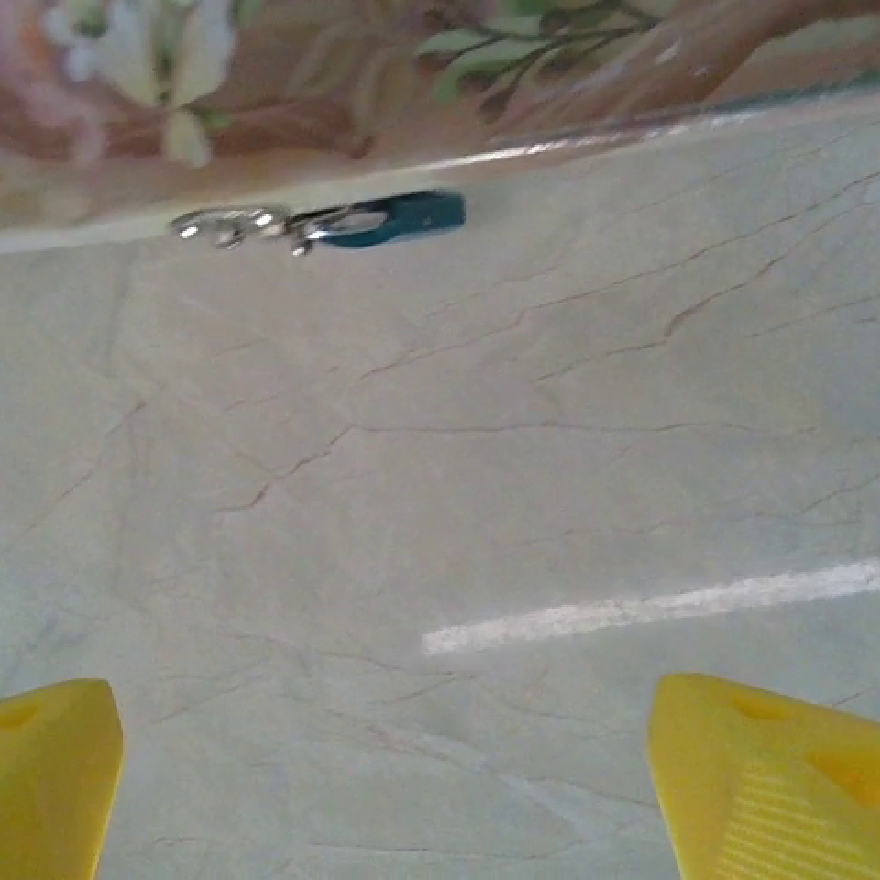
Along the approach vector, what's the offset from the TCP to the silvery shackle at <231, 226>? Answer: 0.055 meters
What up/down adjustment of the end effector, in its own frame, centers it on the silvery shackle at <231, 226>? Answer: up by 0.052 meters
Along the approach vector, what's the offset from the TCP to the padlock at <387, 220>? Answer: 0.085 meters
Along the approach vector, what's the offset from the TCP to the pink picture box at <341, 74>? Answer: 0.038 meters
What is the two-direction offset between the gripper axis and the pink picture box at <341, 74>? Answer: left by 0.005 meters; up by 0.074 meters
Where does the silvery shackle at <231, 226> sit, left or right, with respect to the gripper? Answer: left
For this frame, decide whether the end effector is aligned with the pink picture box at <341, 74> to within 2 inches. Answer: no
